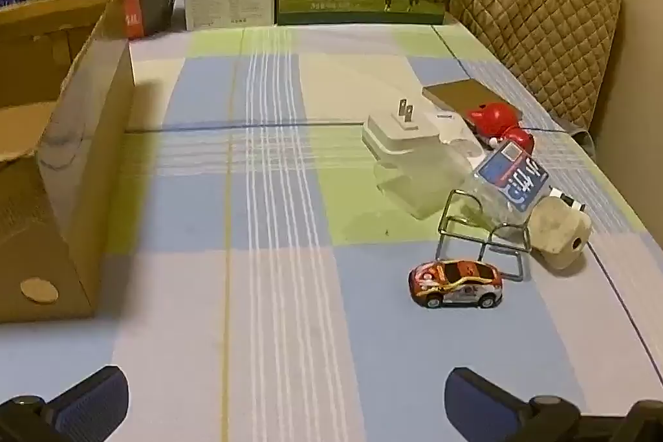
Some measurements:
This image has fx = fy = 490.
Give your best guess for how wide the toy car at column 436, row 283 is. (Unit: cm) Digits only. 3.0
Estimate the distance between the camera and the toy car at column 436, row 283. (Unit: cm) Digits only. 30.1
depth of the blue label at column 508, row 169
(Unit: cm) Digits only. 35.8
